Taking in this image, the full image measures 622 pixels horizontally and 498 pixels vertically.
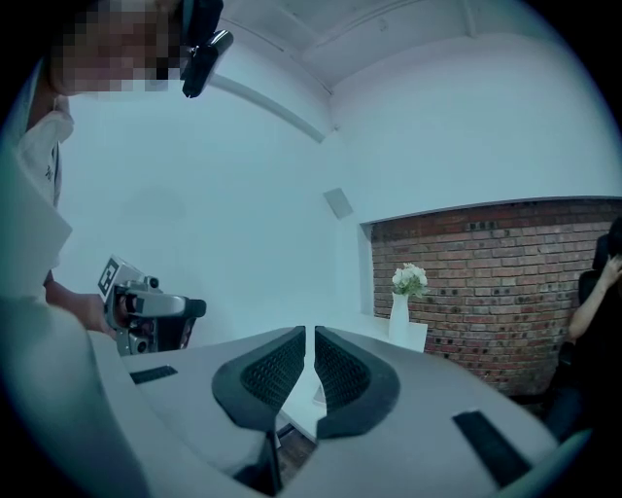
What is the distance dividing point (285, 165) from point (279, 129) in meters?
0.27

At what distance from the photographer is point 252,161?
0.64 m

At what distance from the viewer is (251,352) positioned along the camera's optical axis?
0.07 m

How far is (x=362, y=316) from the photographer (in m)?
0.93

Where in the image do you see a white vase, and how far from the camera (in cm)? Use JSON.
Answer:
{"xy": [398, 318], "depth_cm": 57.8}

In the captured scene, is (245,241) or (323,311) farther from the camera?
(323,311)

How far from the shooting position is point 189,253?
44.3cm

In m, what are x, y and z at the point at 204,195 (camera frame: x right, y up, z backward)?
(-0.419, 0.221, -0.487)

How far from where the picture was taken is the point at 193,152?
443 mm

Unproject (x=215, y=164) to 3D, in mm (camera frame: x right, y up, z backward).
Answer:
(-410, 374, -513)

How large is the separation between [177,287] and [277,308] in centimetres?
44.9

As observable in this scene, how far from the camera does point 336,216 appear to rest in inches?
42.28

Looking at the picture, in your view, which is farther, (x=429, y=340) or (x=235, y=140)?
(x=429, y=340)

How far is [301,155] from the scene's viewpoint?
88.7cm

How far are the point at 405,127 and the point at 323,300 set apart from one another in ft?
4.30

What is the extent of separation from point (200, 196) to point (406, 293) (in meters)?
0.94

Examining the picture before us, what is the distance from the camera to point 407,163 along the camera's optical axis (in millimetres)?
758
